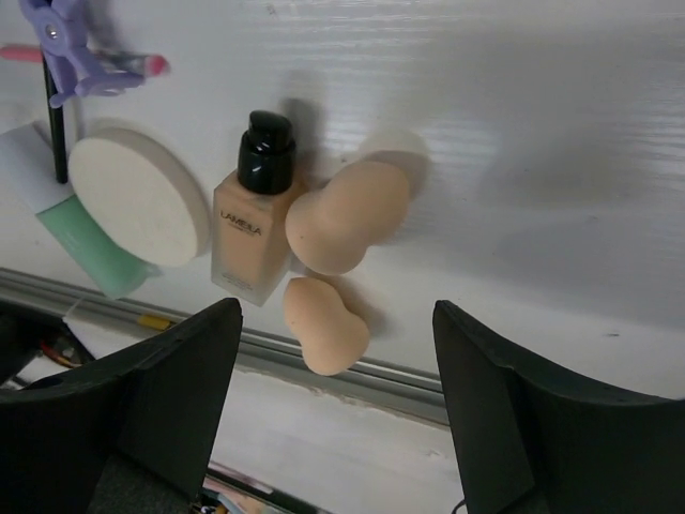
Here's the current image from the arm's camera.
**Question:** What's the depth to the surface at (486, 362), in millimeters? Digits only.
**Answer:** 88

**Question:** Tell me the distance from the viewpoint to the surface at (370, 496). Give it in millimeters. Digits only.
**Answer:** 405

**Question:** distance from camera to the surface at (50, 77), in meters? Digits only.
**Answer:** 0.199

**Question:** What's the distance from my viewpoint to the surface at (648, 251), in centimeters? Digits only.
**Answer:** 15.4

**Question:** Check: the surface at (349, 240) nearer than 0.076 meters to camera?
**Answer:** No.

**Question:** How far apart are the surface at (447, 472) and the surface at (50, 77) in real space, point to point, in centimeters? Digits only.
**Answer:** 34.5

